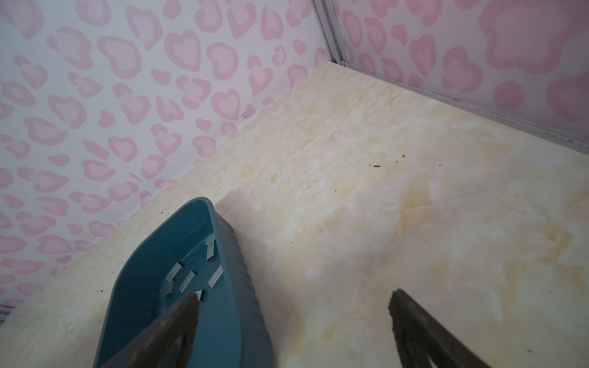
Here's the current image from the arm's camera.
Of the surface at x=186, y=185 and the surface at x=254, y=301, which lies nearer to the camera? The surface at x=254, y=301
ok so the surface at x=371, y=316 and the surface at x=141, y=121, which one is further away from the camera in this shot The surface at x=141, y=121
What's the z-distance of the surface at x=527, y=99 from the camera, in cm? 23.8 centimetres
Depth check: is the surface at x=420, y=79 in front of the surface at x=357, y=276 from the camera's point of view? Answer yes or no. No
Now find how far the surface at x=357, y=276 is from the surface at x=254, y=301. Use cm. 10.6 centimetres
